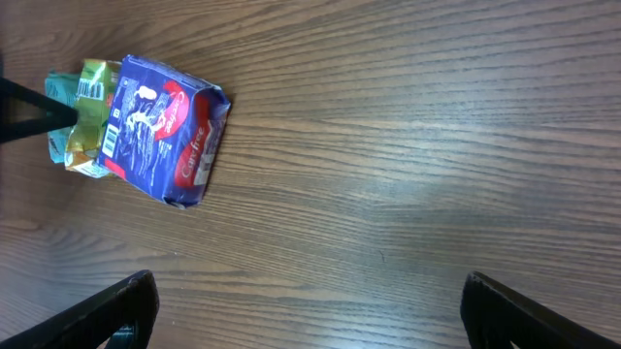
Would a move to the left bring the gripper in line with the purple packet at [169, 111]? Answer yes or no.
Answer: yes
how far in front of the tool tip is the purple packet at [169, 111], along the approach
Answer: The gripper's remaining advance to be level with the purple packet at [169, 111] is 0.226 metres.
